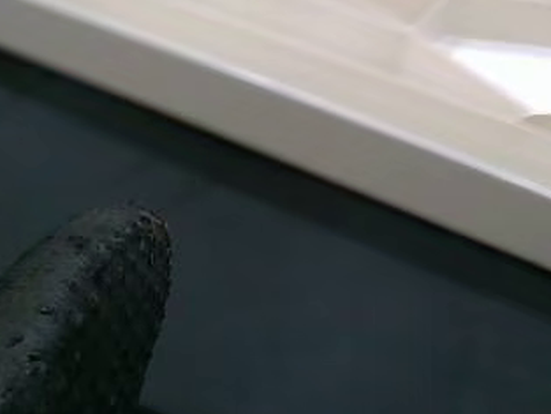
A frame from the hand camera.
Report the depth value at point <171, 147>. Measure in cm. Reply in plain English.

Relative to the camera, point <171, 147> sits at a depth of 33.4 cm.

Report the depth value at point <426, 362>. Measure in cm. Reply in plain English.

Relative to the camera, point <426, 362> sits at a depth of 25.1 cm.

Report the depth value at point <48, 180>. Measure in cm. Reply in plain English.

Relative to the camera, point <48, 180> sits at a depth of 30.7 cm.

Report the depth value at point <62, 288>. Measure in cm. Reply in plain English.

Relative to the camera, point <62, 288> sits at a depth of 7.6 cm.

Report the depth value at point <437, 272>. Measure in cm. Reply in plain English.

Relative to the camera, point <437, 272> sits at a depth of 28.8 cm.

Report the depth value at point <36, 59>. Measure in cm. Reply in plain English.

Relative to the camera, point <36, 59> sits at a depth of 37.9 cm.

Point <264, 406> is how far from the camera in cm? Reply in plain English.

Looking through the camera, point <264, 406> is about 22.9 cm away.

